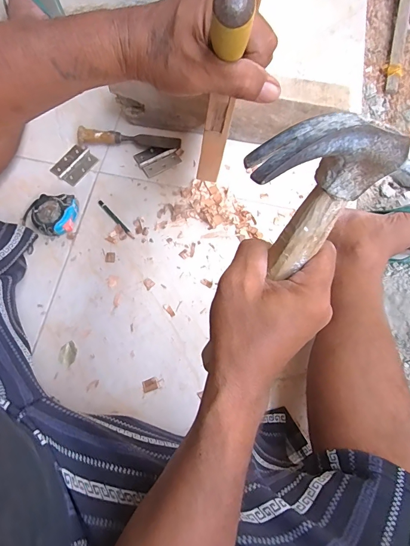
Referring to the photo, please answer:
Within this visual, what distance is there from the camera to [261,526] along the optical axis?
32.0 cm

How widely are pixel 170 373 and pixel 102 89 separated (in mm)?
580

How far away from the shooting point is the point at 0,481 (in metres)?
0.278

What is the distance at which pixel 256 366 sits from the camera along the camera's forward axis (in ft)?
0.802

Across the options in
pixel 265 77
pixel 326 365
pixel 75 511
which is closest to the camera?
pixel 265 77

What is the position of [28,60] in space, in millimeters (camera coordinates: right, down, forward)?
(-125, -151, 244)

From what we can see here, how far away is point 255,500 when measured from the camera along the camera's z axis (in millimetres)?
336

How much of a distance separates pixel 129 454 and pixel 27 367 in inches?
6.75

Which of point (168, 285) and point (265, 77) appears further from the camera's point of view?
point (168, 285)

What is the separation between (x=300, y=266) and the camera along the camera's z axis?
0.256 meters

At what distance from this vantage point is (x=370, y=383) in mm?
395

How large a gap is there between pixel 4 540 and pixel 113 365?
29.0 cm

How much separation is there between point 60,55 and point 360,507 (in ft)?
1.483

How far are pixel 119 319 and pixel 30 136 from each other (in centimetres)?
42.3

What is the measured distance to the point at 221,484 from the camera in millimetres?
243

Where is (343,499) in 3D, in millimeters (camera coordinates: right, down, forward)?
(132, 215, 328)

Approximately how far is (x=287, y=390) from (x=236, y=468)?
323 millimetres

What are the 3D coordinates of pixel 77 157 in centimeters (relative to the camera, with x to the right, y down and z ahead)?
(-24.6, -22.4, 66.7)

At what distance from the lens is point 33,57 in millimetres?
244

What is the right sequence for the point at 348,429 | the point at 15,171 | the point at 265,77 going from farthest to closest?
the point at 15,171 → the point at 348,429 → the point at 265,77

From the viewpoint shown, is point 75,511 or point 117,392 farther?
point 117,392

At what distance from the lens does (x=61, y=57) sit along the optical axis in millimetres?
249

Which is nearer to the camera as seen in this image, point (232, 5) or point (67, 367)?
point (232, 5)
